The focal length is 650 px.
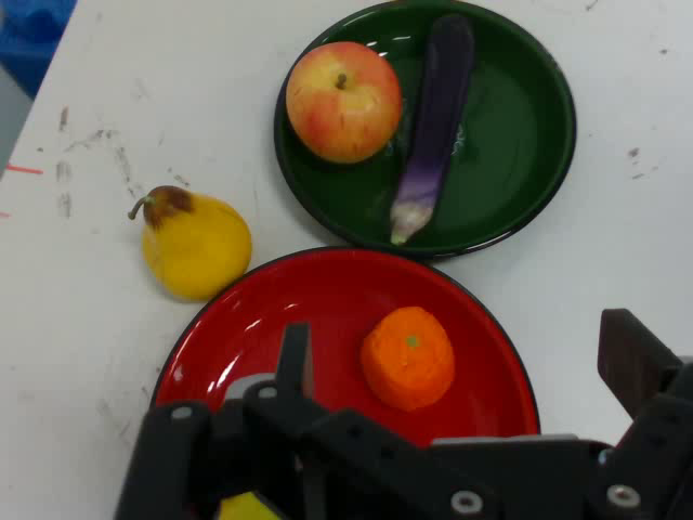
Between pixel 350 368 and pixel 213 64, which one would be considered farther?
pixel 213 64

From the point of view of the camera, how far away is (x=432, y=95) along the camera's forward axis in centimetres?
46.9

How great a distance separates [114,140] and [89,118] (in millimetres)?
33

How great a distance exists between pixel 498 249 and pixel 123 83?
342 mm

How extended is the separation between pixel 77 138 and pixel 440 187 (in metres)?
0.304

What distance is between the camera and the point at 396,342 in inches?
16.00

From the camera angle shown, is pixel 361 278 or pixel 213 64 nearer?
pixel 361 278

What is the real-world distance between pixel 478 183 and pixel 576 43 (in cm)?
16.1

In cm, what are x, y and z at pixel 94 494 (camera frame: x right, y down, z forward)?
(-16.6, 15.5, 43.6)

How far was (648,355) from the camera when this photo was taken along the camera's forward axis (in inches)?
6.01

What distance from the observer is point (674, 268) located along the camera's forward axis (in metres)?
0.468

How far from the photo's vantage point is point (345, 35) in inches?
20.40

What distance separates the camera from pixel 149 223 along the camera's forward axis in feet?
1.376

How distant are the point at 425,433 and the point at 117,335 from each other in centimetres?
23.0

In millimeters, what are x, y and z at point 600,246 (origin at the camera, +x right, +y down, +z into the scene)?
(183, -9, 478)

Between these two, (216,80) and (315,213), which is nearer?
(315,213)

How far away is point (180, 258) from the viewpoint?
16.67 inches

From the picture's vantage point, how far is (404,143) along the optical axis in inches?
19.77

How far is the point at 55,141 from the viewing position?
1.784 ft

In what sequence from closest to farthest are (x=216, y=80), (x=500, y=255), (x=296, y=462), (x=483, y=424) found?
(x=296, y=462), (x=483, y=424), (x=500, y=255), (x=216, y=80)

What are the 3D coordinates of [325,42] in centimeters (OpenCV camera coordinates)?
(-1.7, -16.9, 51.3)

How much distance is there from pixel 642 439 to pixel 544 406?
0.349 metres

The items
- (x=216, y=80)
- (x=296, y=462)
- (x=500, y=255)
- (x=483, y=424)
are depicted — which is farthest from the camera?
(x=216, y=80)
